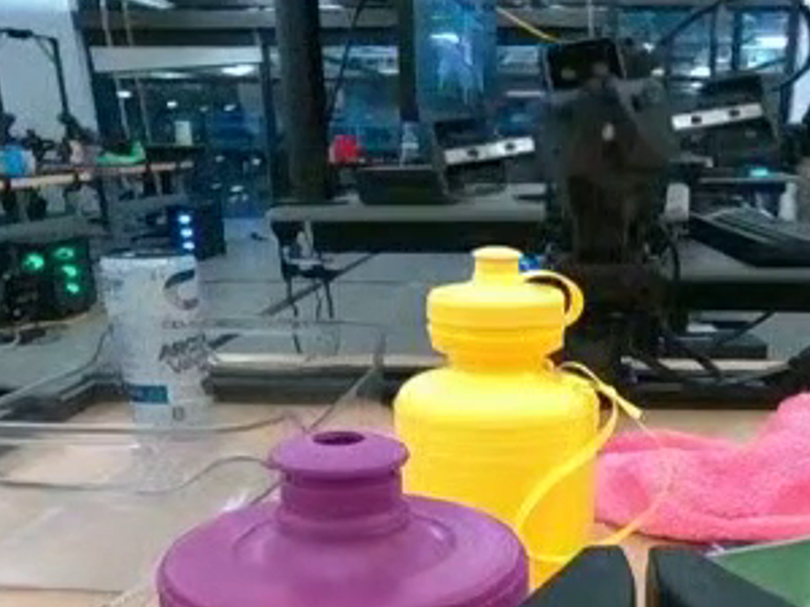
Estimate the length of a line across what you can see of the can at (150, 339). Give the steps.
True size ≈ 6.0 cm
Opposite edges: (115, 345), (203, 331)
Size in the image = sqrt((203 - 115)^2 + (345 - 331)^2) = 89 px
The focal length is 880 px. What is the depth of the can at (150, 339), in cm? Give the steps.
Depth = focal length * true size / size in the image = 880 * 6.0 / 89 = 59.3 cm
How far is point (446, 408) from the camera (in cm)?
32.7
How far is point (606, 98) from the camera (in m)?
0.536
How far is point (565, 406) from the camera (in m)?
0.323
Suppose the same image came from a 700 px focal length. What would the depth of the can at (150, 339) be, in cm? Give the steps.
Depth = focal length * true size / size in the image = 700 * 6.0 / 89 = 47.2 cm
